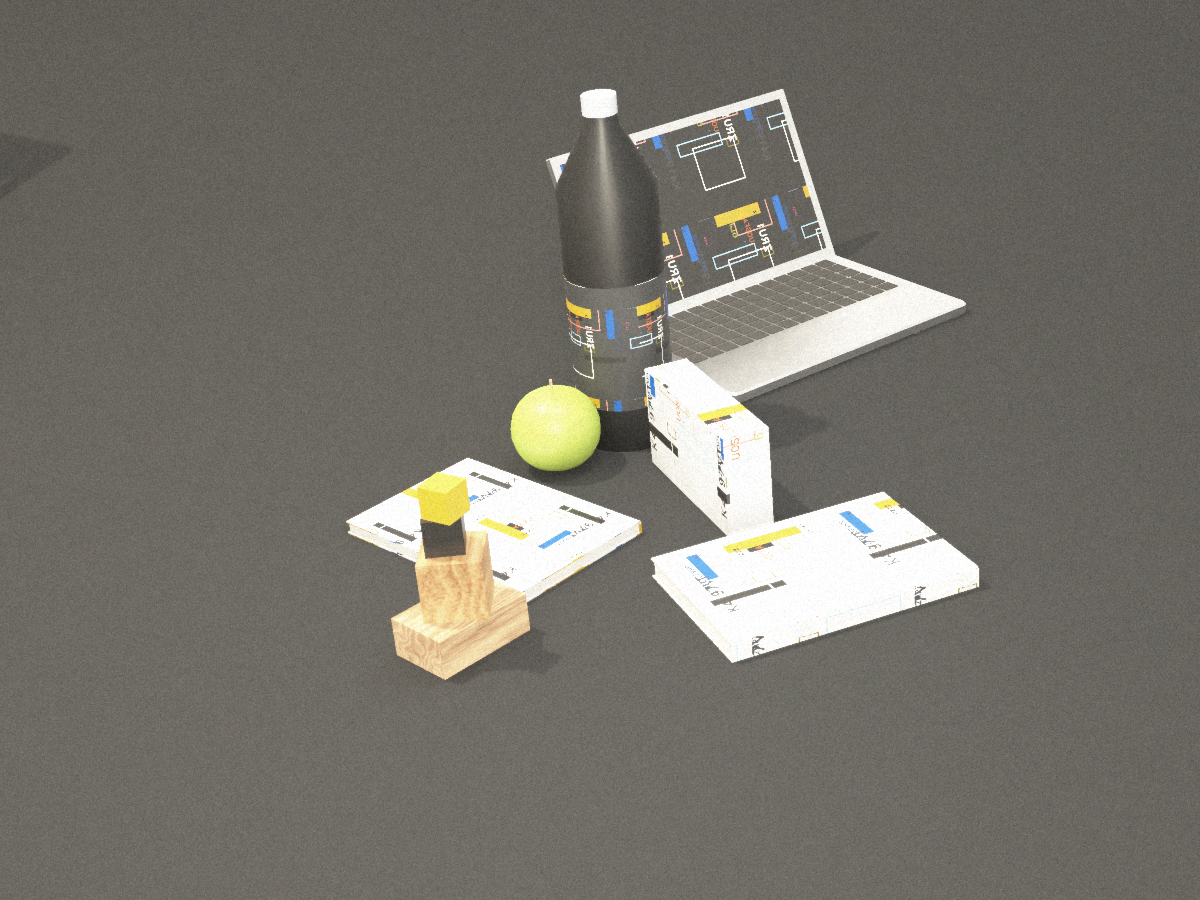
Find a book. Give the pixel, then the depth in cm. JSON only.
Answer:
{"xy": [516, 523], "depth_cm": 154.5}

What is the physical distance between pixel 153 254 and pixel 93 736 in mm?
1028

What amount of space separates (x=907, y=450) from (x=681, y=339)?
1.028 feet

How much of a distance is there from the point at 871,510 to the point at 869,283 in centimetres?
49.3

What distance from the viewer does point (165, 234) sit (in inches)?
91.22

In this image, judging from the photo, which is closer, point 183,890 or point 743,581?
point 183,890

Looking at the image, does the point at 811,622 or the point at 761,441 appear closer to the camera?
the point at 811,622

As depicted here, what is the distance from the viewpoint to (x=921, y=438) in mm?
1642

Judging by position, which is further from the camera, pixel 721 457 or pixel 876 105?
pixel 876 105

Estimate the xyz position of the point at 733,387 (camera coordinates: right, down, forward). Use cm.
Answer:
(12.3, -5.8, 174.2)

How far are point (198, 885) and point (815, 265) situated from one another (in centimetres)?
105.5

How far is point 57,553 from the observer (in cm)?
159.3

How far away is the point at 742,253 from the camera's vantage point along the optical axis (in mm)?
1964

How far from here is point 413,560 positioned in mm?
1526

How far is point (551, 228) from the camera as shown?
7.257 ft

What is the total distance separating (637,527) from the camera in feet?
5.029

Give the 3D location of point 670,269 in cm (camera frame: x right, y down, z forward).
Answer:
(7.2, -18.3, 191.9)

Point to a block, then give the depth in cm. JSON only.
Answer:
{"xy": [443, 498], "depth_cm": 133.3}

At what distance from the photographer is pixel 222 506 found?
1.644 meters
